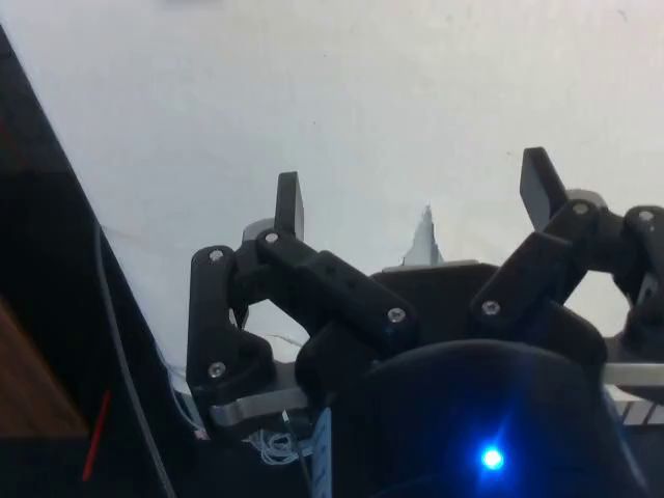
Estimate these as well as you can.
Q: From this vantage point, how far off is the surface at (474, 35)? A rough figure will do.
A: The depth is 0.56 m.
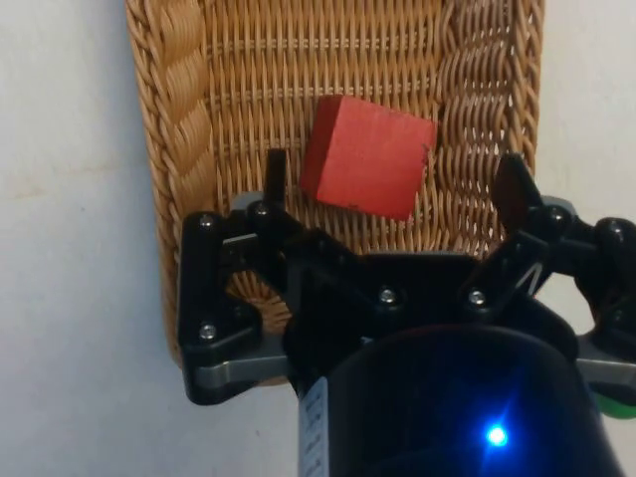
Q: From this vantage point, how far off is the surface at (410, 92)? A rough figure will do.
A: The depth is 0.34 m.
